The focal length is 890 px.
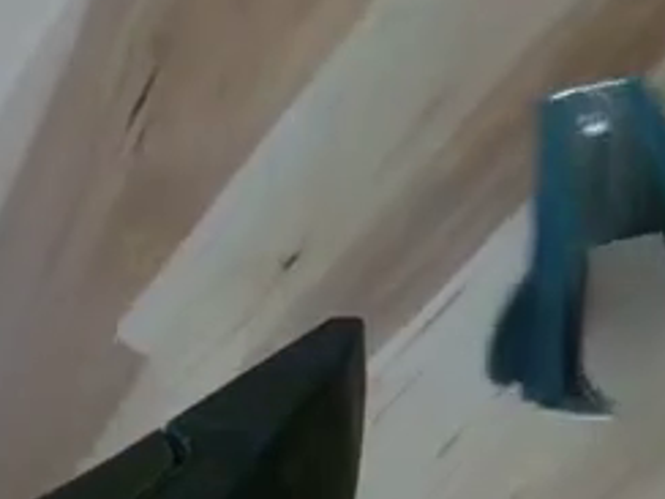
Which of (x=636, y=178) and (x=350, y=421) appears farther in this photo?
(x=636, y=178)

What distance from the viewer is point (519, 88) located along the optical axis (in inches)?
6.02

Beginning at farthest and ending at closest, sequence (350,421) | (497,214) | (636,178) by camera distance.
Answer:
(497,214)
(636,178)
(350,421)

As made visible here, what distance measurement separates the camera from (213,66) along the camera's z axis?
6.63 inches

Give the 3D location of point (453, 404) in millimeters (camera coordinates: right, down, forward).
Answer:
(25, 32, 181)

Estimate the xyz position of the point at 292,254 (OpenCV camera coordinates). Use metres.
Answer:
(-0.007, 0.001, 0.179)

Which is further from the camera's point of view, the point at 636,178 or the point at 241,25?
the point at 241,25

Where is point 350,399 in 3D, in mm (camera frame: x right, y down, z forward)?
(2, 16, 99)

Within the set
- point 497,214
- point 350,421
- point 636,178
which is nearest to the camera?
point 350,421

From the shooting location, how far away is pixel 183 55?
16.9cm

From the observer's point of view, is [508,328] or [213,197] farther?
[213,197]

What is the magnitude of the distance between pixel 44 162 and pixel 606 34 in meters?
0.11

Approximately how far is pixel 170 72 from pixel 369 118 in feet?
0.13

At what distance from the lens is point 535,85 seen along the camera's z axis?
15.2cm

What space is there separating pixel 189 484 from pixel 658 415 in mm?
126

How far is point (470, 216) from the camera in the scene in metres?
0.17

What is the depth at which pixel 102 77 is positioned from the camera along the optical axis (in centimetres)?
17.6

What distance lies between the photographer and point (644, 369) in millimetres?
166

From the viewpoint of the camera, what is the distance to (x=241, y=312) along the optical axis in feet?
0.61

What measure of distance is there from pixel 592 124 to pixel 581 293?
0.03 m

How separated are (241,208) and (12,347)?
0.218 ft

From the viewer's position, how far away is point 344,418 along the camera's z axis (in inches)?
3.78
